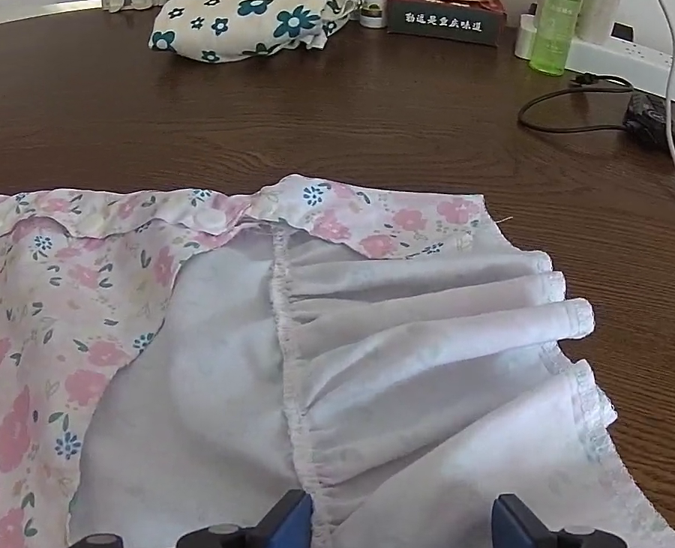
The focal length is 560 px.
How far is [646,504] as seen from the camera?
0.138 metres

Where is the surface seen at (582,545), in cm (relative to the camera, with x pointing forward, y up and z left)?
(7.9, -4.5, -4.1)

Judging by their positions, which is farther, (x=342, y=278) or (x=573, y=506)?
(x=342, y=278)

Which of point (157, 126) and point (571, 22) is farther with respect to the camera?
point (571, 22)

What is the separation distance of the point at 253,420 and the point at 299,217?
0.106 meters

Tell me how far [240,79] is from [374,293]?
0.270 m

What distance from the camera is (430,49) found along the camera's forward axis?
46.7 centimetres

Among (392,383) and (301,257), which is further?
(301,257)

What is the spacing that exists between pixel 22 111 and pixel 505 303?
1.335ft

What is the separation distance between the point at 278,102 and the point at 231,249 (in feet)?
0.579

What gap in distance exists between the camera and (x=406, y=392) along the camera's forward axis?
0.546 ft

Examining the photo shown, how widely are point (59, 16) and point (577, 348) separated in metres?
0.745

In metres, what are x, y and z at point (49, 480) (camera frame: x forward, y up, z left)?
(0.155, -0.061, 0.095)

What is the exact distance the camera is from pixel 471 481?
139 millimetres

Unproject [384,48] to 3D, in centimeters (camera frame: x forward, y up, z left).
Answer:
(46.4, 20.0, -3.6)

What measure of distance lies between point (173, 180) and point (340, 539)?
22.4cm

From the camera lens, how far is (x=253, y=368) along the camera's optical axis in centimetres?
17.9

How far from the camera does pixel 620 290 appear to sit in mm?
240

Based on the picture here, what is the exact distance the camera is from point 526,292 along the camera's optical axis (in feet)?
0.610

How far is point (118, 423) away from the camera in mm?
175

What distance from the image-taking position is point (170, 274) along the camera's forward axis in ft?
0.740

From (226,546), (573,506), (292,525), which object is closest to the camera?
(226,546)

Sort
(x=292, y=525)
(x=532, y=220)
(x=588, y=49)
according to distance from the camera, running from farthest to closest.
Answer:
1. (x=588, y=49)
2. (x=532, y=220)
3. (x=292, y=525)
